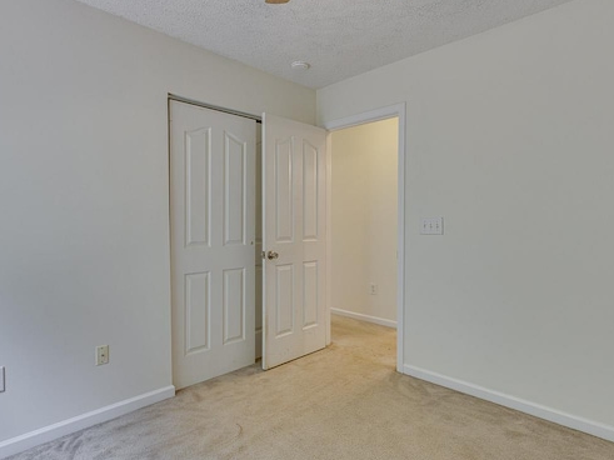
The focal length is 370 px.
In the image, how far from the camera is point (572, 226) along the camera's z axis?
2187 millimetres

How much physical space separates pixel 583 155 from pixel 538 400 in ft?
4.79

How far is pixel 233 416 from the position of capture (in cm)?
220

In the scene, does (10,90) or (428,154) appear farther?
(428,154)

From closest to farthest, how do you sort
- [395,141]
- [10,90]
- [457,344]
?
[10,90]
[457,344]
[395,141]

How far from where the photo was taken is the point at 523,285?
2.36 metres

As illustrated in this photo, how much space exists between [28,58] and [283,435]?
2.41 m

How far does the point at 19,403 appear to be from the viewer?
1.85 meters

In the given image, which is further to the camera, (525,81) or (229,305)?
(229,305)

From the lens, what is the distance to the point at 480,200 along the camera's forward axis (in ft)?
8.31

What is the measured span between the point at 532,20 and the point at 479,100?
50 centimetres

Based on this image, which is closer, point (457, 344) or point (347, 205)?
point (457, 344)

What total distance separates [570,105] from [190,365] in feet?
9.54

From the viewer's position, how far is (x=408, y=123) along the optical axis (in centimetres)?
287

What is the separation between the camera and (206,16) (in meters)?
2.21

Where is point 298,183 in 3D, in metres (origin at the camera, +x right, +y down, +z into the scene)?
(-0.08, -0.40, 3.17)

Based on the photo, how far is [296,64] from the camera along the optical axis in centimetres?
290

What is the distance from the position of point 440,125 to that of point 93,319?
2.60 meters

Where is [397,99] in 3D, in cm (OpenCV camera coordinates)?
(69, -101, 293)

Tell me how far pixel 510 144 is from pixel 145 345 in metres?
2.65

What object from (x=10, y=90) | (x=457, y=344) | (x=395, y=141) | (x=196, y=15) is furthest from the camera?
(x=395, y=141)

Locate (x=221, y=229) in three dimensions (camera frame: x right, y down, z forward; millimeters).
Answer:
(-652, -4, 2820)

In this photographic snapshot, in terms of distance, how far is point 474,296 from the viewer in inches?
101
